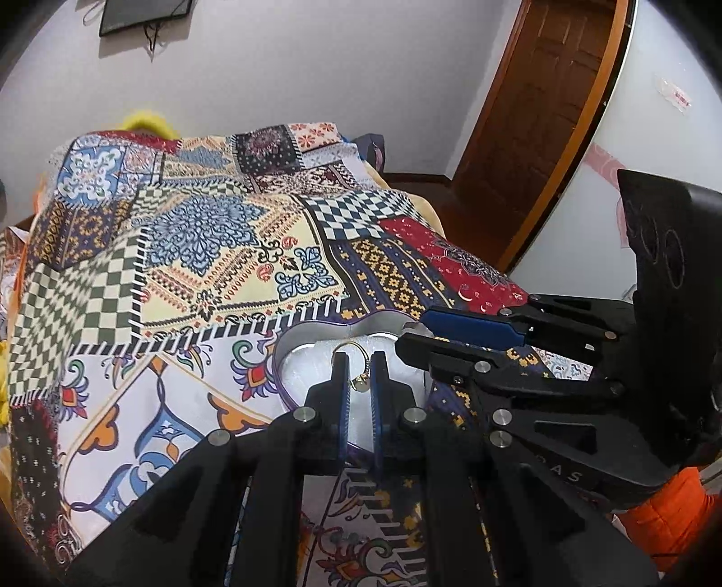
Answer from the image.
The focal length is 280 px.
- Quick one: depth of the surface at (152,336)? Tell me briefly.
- Measured from the camera, the surface at (152,336) is 15.4cm away.
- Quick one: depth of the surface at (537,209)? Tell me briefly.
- Measured from the camera, the surface at (537,209) is 95.0cm away.
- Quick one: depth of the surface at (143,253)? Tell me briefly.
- Measured from the camera, the surface at (143,253) is 19.0cm away.
